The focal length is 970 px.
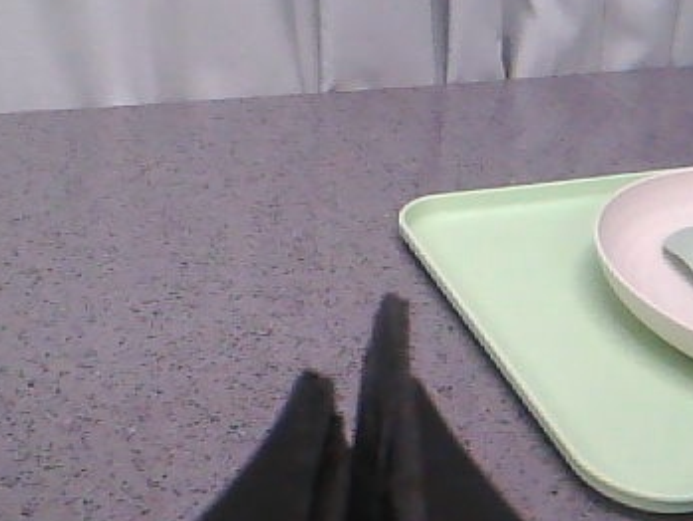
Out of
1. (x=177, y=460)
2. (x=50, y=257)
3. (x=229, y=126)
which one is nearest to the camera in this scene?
(x=177, y=460)

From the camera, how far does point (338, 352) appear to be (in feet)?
1.49

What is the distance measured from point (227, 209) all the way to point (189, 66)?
0.693ft

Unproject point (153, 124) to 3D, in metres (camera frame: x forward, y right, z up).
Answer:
(0.721, -0.142, 0.101)

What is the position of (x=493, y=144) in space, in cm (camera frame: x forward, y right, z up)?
(69.6, 10.6, 8.4)

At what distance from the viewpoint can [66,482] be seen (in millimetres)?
377

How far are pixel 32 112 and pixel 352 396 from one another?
426mm

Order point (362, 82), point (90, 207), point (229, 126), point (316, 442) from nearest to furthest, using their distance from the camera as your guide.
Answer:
point (316, 442)
point (90, 207)
point (229, 126)
point (362, 82)

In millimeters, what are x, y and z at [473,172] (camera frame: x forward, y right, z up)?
(652, 86, 60)

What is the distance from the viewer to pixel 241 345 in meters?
0.46

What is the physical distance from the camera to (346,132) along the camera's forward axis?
2.333 ft

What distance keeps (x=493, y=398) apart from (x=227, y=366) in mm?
120

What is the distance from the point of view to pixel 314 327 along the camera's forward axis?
1.555 feet

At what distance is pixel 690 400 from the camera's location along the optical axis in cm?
42.4

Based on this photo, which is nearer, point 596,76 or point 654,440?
point 654,440

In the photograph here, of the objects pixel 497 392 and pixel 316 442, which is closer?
pixel 316 442

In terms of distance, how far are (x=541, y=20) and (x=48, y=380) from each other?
553 millimetres

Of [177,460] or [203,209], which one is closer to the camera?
[177,460]

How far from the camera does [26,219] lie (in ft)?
1.89

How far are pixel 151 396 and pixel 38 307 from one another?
10.0cm

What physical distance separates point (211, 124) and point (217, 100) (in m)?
0.05

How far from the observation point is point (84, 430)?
0.40 meters

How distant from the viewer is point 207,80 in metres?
0.77
